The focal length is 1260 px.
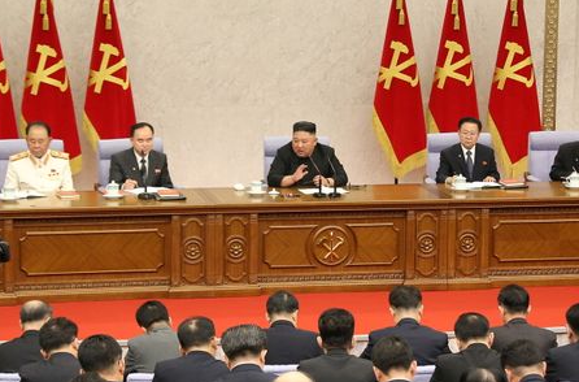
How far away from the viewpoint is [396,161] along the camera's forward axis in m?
11.5

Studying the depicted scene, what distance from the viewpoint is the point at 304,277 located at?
876cm

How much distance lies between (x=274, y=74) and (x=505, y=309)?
18.2 ft

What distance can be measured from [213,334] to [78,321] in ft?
8.58

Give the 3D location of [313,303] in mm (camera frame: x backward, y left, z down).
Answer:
(-8481, -161, 754)

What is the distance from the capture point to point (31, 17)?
11001mm

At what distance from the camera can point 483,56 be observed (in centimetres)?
1186

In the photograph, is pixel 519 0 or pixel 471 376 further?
pixel 519 0

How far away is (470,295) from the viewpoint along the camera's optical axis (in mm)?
8762

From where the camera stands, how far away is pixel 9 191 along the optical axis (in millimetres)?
8618

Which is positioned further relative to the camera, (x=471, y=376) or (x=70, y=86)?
(x=70, y=86)

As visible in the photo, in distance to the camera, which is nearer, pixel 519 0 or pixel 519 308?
pixel 519 308

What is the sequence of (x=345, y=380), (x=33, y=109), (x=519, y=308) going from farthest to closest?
(x=33, y=109)
(x=519, y=308)
(x=345, y=380)

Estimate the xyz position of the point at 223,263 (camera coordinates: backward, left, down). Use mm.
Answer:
(-8673, 451, 495)

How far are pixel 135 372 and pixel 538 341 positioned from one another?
192 centimetres

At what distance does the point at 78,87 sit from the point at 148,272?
3.16m

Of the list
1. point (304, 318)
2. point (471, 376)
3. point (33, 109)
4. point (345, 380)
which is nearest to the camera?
point (471, 376)

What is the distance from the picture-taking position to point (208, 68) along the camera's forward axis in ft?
37.5

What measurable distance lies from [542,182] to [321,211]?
1973 millimetres

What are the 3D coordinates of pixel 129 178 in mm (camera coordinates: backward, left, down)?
(-9336, 1188, -91)

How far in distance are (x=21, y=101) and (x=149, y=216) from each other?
10.00 ft

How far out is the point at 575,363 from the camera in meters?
5.66

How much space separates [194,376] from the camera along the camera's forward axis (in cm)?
533
